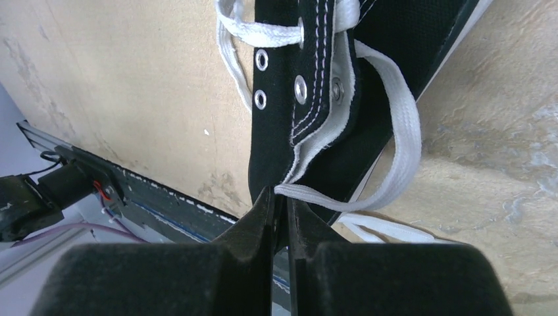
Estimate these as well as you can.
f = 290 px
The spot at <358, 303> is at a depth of 3 cm.
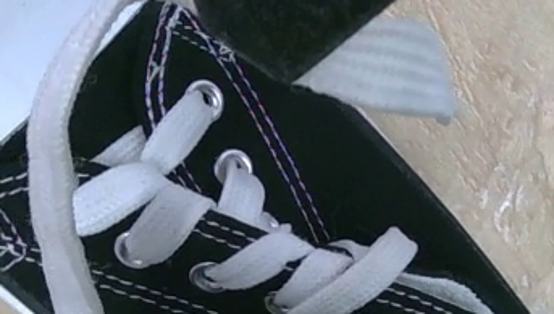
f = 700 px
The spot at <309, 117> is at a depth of 16 cm.
